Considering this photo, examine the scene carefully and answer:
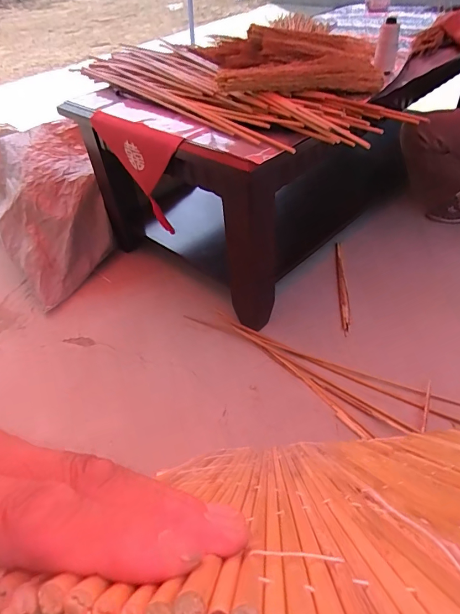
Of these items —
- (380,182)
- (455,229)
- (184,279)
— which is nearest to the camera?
(184,279)

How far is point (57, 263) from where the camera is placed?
4.108ft

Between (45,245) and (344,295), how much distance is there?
935mm

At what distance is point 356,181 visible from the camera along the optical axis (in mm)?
1489

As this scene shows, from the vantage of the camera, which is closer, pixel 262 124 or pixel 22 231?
pixel 262 124

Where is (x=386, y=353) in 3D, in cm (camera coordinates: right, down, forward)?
(38.7, 11.4, 99.3)

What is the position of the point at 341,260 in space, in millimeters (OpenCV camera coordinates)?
(344, -142, 1235)

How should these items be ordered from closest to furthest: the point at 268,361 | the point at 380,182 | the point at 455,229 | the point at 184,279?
the point at 268,361, the point at 184,279, the point at 455,229, the point at 380,182

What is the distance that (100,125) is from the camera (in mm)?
977

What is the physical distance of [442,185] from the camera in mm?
1337

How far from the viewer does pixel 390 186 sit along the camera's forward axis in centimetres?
148.0

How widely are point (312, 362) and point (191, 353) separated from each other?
310 millimetres

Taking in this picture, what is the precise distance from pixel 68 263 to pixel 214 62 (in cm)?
72.2

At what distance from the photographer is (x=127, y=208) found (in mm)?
1340

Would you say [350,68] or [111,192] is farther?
[111,192]

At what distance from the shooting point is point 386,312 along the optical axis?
1078mm

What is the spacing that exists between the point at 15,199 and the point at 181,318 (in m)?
0.69

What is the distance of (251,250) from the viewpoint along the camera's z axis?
981 mm

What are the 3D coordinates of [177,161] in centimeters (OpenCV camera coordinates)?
(-11.4, -31.4, 85.8)

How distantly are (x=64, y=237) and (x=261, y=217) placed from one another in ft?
2.19

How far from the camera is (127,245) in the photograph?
1.43m

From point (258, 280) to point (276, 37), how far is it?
1.821 feet

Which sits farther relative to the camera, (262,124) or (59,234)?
(59,234)
